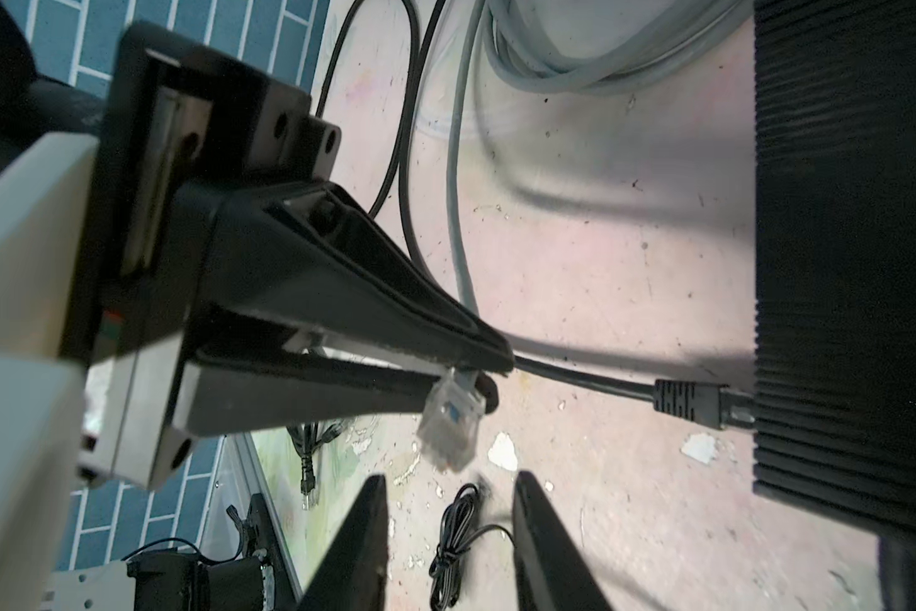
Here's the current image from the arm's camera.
The plug at 450,421 is the target; the vertical direction the switch at 900,247 needs to travel in the image is down.
To avoid the switch at 900,247, the gripper should sidestep left.
Left/right direction to push the switch at 900,247 to the plug at 450,421: left.
